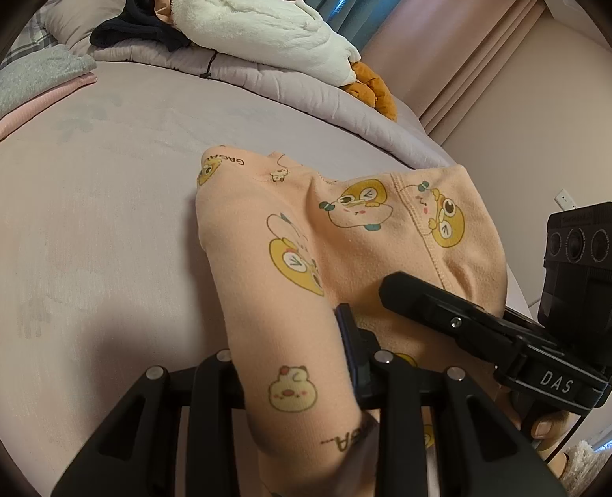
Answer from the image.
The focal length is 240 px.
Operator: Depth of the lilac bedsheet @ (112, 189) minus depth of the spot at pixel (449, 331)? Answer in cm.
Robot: 4.1 cm.
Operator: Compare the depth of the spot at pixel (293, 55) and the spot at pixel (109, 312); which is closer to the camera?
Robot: The spot at pixel (109, 312).
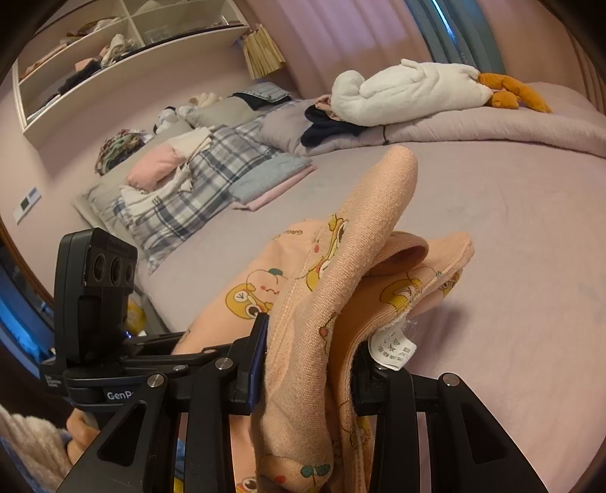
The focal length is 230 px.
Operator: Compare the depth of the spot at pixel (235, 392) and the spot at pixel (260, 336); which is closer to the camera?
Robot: The spot at pixel (235, 392).
